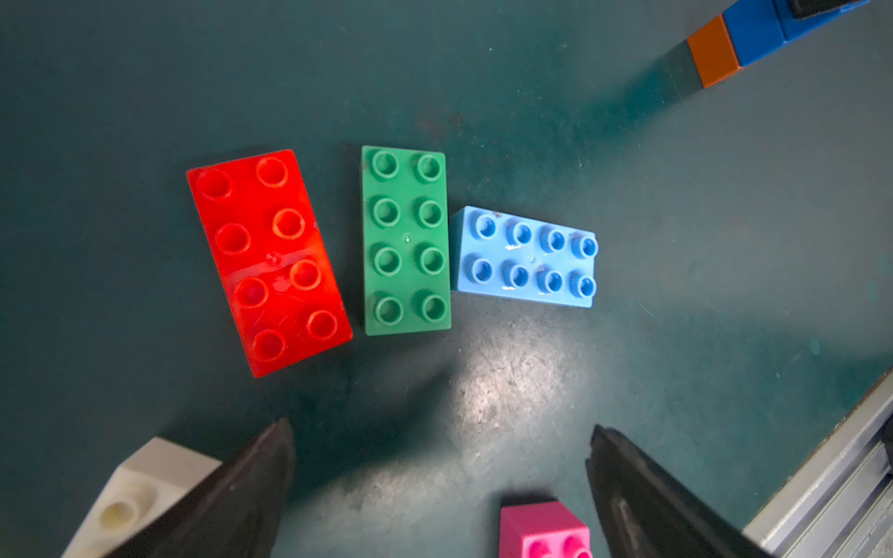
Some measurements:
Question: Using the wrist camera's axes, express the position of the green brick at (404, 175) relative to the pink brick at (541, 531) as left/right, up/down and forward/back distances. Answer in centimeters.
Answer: Left 5.2 cm, up 12.7 cm, back 0.7 cm.

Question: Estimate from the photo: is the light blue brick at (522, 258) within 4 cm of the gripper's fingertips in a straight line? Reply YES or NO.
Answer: NO.

